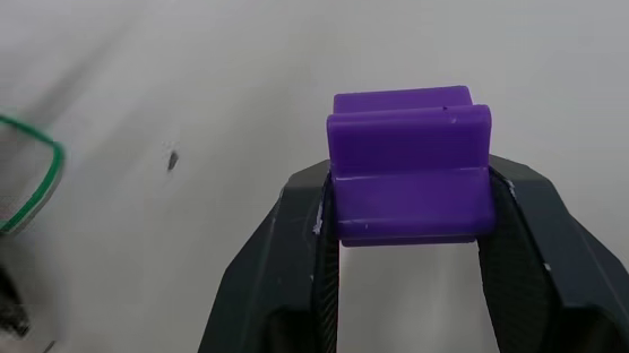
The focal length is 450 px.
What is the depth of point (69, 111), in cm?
18.4
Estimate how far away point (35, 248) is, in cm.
14.7
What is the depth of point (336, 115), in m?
0.082
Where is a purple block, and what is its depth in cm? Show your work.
Position in the image: (410, 149)
Edges: (332, 169), (488, 162)
Apparent span = sqrt((488 - 332)^2 + (169 - 162)^2) = 156 px
Physical span: about 2.9 cm
Depth = focal length * physical span / apparent span = 450 * 2.9 / 156 = 8.4 cm
